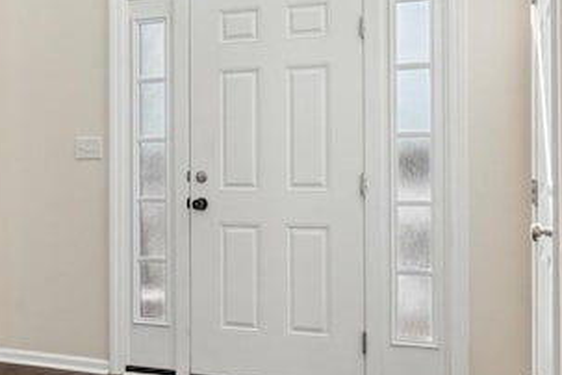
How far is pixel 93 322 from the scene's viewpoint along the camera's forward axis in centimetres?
361

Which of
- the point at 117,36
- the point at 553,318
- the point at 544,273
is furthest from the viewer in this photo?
the point at 117,36

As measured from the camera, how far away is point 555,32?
159 cm

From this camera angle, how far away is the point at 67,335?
3659 mm

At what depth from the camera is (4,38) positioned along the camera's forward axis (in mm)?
3746

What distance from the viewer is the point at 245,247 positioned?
11.0ft

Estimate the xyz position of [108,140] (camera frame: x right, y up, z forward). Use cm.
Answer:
(-98, 27, 354)

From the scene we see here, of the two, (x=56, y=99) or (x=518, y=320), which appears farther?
(x=56, y=99)

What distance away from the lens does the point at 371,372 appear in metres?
3.13

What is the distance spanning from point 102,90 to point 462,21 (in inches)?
77.7

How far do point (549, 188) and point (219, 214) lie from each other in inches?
70.5

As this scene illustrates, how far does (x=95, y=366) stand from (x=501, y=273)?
225 centimetres

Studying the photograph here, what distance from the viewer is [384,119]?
3099mm

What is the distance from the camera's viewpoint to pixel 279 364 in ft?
10.8

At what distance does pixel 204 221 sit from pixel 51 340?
1207 mm

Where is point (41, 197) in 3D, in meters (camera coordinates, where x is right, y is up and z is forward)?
(-1.41, -0.06, 3.70)

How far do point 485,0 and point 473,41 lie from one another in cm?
19

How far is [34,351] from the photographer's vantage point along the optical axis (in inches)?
147

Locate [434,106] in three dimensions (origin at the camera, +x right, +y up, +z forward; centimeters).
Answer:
(73, 39, 303)

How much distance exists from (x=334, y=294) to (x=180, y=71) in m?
1.44

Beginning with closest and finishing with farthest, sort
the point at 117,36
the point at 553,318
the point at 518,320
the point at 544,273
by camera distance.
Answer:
1. the point at 553,318
2. the point at 544,273
3. the point at 518,320
4. the point at 117,36

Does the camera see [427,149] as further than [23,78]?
No
